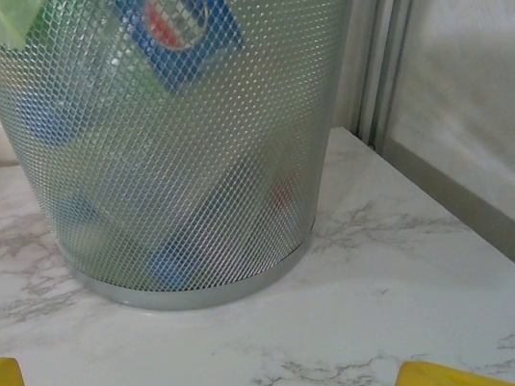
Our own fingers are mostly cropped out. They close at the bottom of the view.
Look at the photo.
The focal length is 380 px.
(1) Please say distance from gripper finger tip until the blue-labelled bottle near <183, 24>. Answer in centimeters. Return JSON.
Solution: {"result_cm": 12.8}
